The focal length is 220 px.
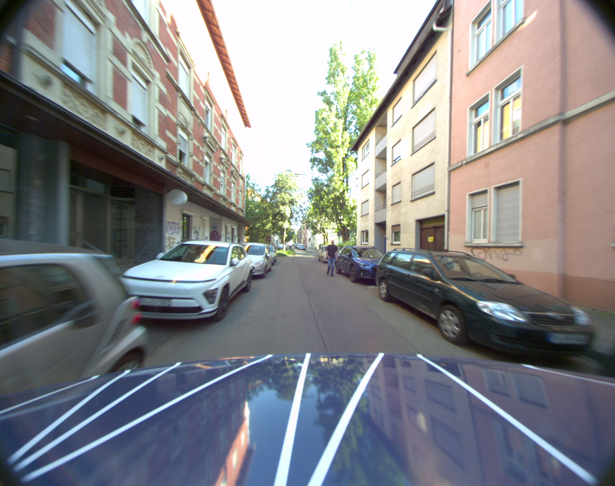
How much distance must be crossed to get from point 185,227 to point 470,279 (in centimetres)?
1159

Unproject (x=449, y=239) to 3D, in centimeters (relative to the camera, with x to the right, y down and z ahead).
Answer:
(617, -24, 945)

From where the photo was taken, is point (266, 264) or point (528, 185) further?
point (266, 264)

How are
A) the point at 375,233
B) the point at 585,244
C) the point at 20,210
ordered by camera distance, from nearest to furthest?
the point at 20,210
the point at 585,244
the point at 375,233

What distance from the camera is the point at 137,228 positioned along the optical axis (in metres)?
7.63

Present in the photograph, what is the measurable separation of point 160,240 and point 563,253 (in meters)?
12.1

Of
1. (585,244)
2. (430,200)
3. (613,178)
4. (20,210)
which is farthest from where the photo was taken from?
(430,200)

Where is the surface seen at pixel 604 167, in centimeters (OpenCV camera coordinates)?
(664, -175, 484)

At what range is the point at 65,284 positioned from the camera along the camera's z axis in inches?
62.6

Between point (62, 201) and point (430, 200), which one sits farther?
point (430, 200)

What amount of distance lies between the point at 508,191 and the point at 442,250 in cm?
401

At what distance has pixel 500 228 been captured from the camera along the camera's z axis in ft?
23.5

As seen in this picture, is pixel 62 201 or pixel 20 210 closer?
pixel 20 210

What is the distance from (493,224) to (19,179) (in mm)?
12025

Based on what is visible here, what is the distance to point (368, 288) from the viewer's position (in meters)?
8.51

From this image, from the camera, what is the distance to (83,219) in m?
6.73

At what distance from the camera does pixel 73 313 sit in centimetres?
158

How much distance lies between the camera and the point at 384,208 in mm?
18229

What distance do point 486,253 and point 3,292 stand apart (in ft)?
33.3

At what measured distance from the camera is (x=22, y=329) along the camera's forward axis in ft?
4.38

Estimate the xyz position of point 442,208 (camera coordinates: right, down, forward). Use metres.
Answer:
(6.21, -1.69, 9.99)

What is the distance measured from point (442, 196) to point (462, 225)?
2.08m

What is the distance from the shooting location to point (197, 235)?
38.1 feet
